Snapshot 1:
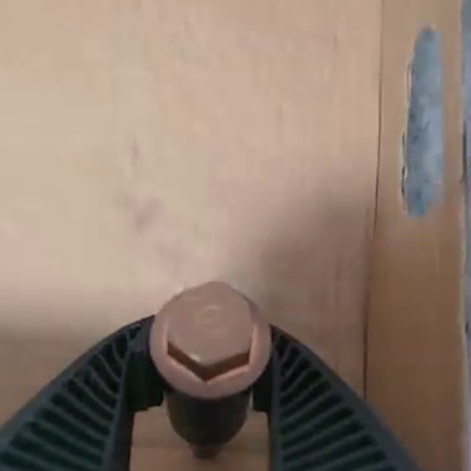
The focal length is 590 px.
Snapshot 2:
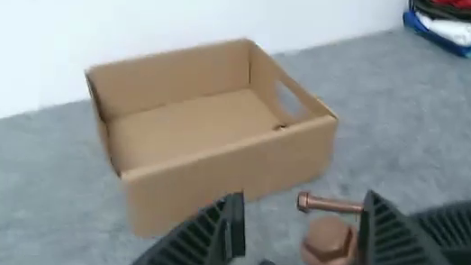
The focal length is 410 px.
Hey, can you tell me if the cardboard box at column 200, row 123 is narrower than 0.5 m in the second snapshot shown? Yep.
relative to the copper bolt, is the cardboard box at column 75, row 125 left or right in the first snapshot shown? left
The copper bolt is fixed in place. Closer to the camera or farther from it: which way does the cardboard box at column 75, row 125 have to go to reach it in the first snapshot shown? closer
